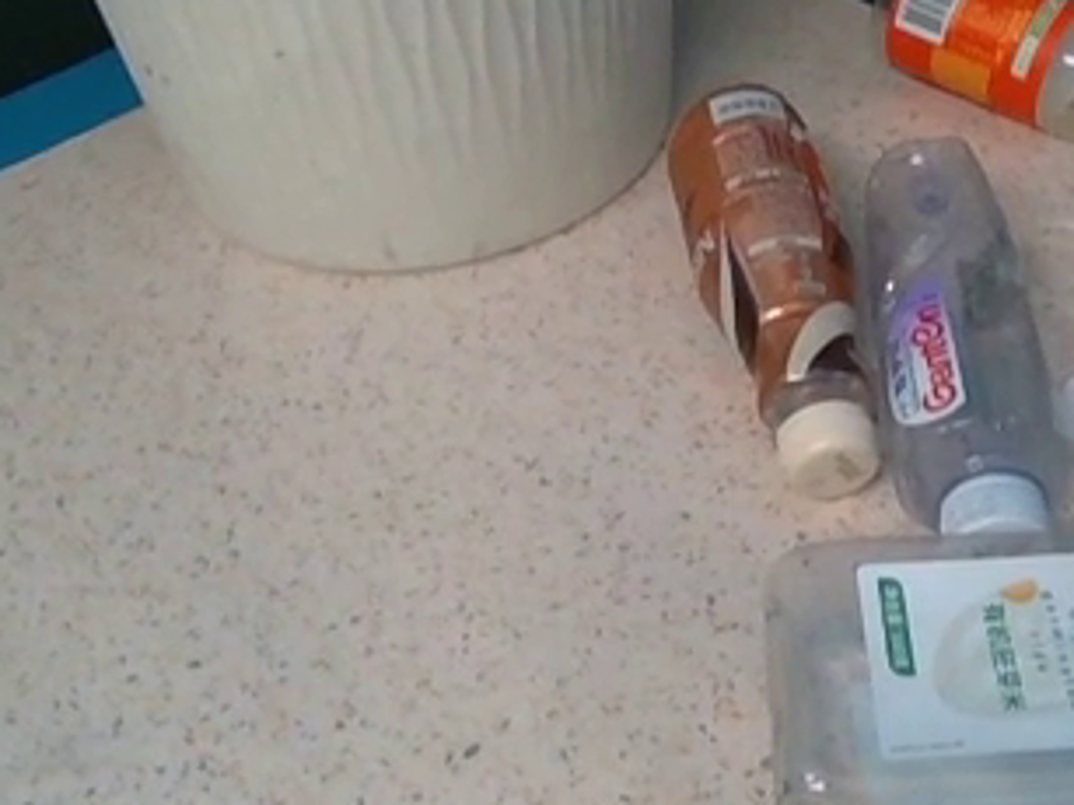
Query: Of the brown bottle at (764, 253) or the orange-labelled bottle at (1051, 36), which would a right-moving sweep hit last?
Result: the orange-labelled bottle
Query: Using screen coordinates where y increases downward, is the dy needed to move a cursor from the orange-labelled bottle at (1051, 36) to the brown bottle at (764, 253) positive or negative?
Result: positive
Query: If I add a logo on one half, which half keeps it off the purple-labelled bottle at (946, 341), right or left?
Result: left
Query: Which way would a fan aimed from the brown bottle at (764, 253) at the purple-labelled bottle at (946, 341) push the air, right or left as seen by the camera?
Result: right
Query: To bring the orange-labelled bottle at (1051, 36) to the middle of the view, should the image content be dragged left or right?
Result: left
